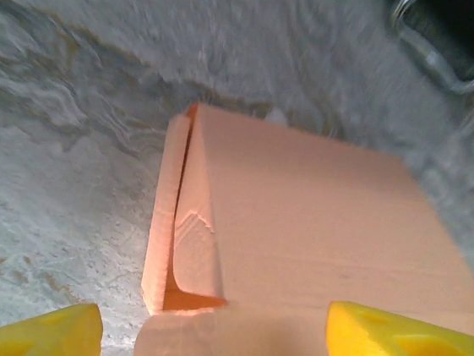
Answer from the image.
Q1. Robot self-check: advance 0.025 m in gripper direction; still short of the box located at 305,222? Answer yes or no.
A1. Yes.

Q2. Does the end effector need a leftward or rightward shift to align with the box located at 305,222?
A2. right

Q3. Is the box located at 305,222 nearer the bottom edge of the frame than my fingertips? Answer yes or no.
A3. No.

